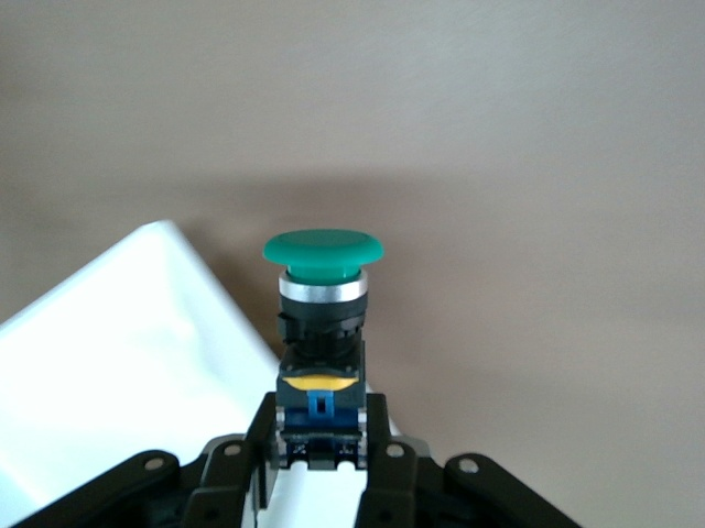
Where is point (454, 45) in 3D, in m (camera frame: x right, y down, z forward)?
(0.068, -0.151, 0.289)

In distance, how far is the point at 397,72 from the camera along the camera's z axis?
297 mm

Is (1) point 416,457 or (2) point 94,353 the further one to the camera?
(2) point 94,353

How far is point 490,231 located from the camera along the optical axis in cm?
33.0

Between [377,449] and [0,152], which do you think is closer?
[377,449]

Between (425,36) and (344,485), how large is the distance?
1.187 ft

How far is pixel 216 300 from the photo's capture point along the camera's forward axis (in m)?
0.302

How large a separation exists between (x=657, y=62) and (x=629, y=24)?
0.032m

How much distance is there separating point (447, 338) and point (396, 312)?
5.0 cm

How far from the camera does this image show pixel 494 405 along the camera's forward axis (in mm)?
383

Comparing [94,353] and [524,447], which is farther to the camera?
[524,447]

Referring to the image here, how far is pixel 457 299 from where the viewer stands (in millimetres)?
351

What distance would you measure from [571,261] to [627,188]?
6.6cm

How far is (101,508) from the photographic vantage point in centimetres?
9.5

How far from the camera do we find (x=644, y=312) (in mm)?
344

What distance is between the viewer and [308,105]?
0.309m

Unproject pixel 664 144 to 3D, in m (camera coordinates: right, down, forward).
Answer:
(0.220, -0.086, 0.300)

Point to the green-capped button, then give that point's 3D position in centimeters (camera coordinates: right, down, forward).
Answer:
[322, 248], at (-1.0, -0.5, 13.2)
